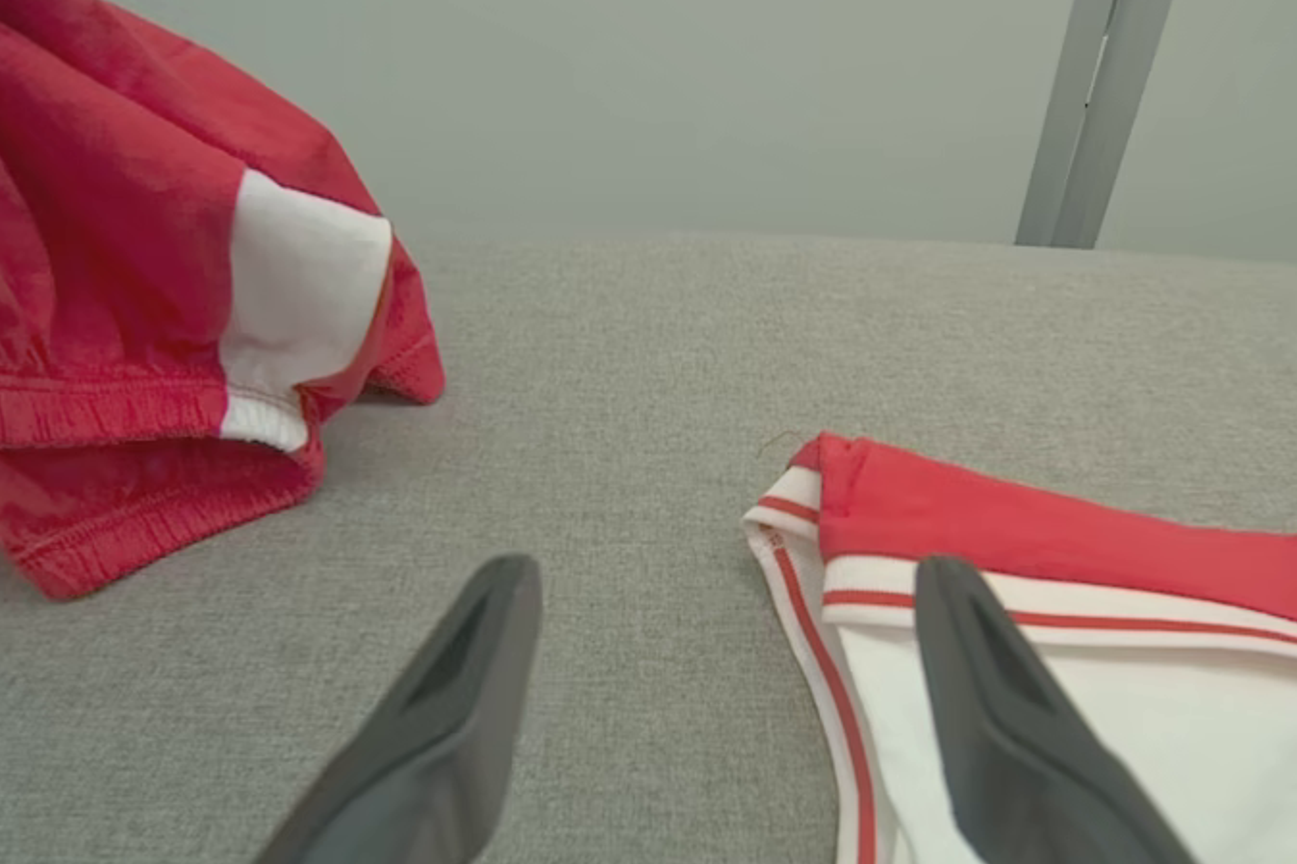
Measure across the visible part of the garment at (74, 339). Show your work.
True size: about 14.2 cm
Edges: (38, 584), (123, 13)
Size in the image = sqrt((123 - 38)^2 + (584 - 13)^2) = 577 px
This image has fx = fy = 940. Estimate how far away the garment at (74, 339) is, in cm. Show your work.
Distance = focal length * true size / size in the image = 940 * 14.2 / 577 = 23.1 cm
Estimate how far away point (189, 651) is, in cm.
23.2
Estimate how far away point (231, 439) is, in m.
0.25
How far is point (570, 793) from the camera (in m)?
0.21
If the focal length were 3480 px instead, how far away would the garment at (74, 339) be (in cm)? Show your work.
Distance = focal length * true size / size in the image = 3480 * 14.2 / 577 = 85.6 cm
